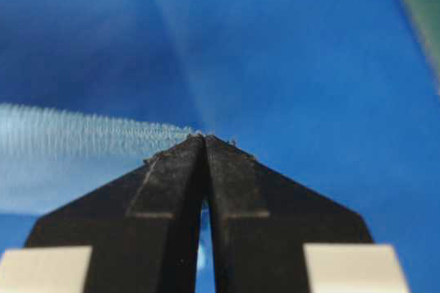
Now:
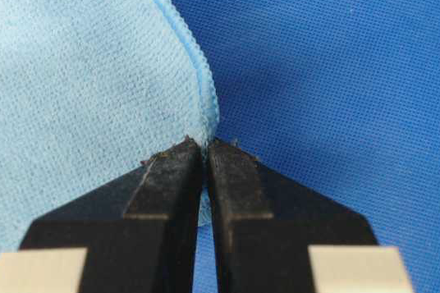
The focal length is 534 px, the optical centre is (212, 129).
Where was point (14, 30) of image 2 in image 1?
hidden
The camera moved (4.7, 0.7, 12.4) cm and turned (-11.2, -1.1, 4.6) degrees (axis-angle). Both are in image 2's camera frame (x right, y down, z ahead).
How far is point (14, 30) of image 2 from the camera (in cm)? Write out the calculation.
Same point in image 1: hidden, so can't triangulate
Estimated depth ≈ 17.9 cm
